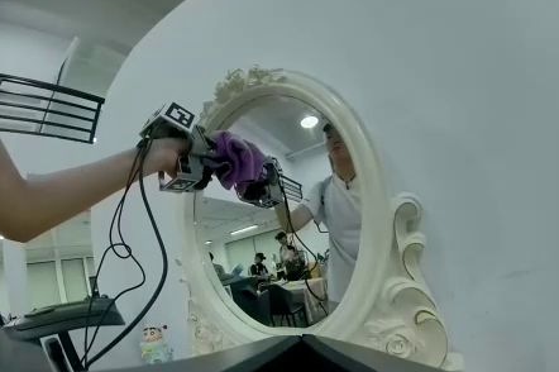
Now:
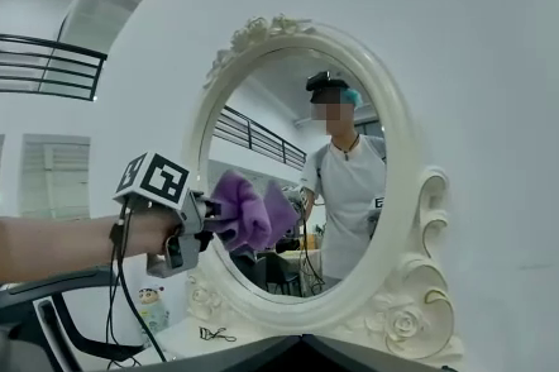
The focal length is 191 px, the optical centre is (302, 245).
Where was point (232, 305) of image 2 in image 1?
[233, 341]
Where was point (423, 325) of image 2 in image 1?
[416, 346]
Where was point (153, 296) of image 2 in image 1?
[157, 334]
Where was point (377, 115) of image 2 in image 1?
[348, 151]
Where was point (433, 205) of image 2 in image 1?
[410, 229]
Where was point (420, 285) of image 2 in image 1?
[408, 307]
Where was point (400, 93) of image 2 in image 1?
[366, 129]
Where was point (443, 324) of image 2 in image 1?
[437, 343]
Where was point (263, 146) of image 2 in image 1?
hidden
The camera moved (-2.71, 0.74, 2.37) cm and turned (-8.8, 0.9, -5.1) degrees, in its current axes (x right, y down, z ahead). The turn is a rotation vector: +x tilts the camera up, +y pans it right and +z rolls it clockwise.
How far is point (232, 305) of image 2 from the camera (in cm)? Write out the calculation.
In image 1: (233, 341)
Lens distortion: too large to triangulate
Estimated depth ≈ 43.5 cm
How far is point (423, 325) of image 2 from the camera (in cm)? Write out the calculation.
In image 1: (416, 346)
Lens distortion: too large to triangulate
Estimated depth ≈ 26.5 cm
